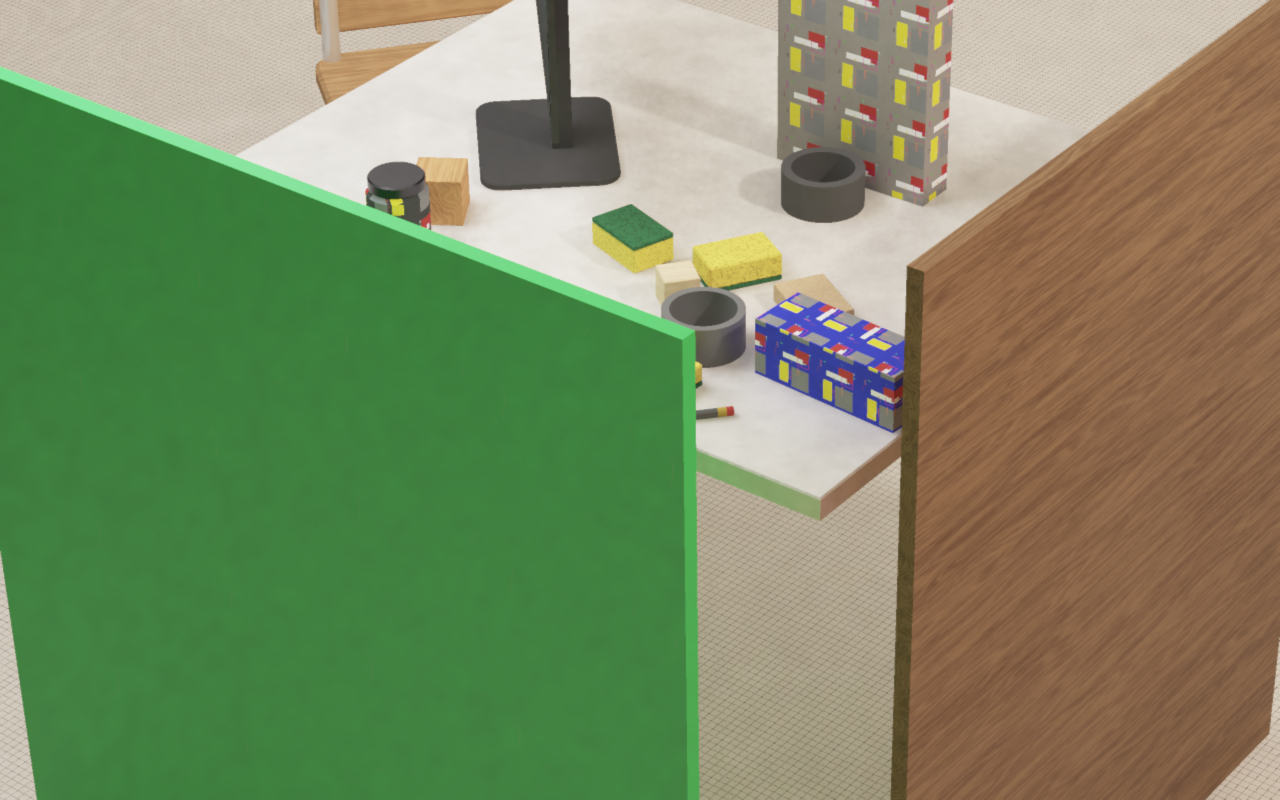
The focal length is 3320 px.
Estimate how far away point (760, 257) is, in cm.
377.5
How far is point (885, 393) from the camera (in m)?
3.50
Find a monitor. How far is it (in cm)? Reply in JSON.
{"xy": [525, 125], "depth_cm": 410.9}
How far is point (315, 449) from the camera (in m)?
3.51
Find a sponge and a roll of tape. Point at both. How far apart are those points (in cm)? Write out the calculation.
Sponge: at (737, 262), depth ≈ 376.7 cm
Roll of tape: at (710, 322), depth ≈ 370.8 cm
Difference across the image ≈ 7.6 cm
Depth difference = 376.7 − 370.8 = 5.9 cm
Distance = √(difference across the image² + depth difference²) = √(7.6² + 5.9²) = 9.6 cm
